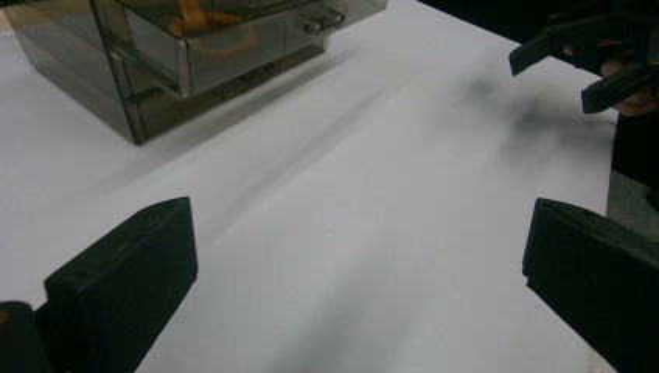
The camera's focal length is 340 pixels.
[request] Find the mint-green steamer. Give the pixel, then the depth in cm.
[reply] I don't see the mint-green steamer anywhere in the frame.
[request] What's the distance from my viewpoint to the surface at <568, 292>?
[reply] 7.4 centimetres
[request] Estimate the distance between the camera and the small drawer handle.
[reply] 22.8 centimetres
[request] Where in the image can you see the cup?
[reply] This photo doesn't show any cup.
